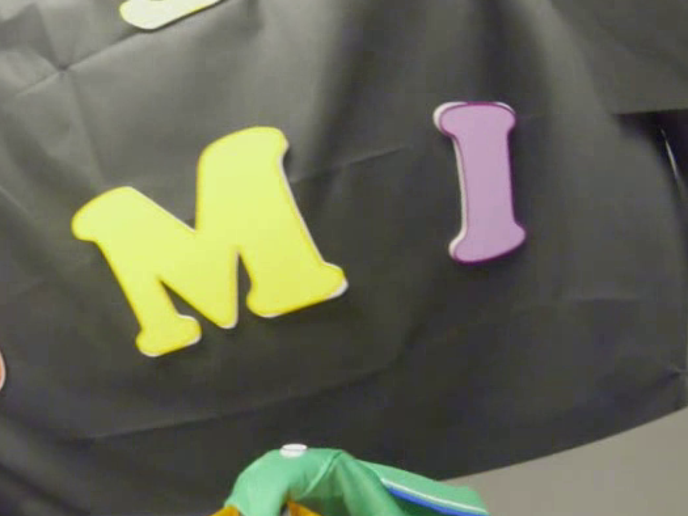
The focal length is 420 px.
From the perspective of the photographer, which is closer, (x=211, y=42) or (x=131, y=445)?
(x=211, y=42)

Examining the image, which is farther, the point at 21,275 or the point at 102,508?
the point at 102,508

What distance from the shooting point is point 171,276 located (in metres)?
0.591

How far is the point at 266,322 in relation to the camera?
0.626m

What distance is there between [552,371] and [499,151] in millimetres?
448

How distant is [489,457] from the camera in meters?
0.725

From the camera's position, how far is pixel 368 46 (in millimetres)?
535

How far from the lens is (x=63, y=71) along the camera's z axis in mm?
492

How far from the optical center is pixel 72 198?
0.547 meters

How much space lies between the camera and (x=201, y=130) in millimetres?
545

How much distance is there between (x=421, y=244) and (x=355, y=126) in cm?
21.4

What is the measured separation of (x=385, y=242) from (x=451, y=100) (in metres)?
0.269

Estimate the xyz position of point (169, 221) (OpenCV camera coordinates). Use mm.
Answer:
(-245, -67, 572)

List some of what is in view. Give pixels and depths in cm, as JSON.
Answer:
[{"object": "black cloth wall", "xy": [74, 413], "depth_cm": 63.5}]

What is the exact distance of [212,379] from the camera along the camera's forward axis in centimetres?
64.2

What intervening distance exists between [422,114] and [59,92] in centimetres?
54.3

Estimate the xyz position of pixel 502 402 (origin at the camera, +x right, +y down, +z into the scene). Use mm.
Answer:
(304, 286, 700)
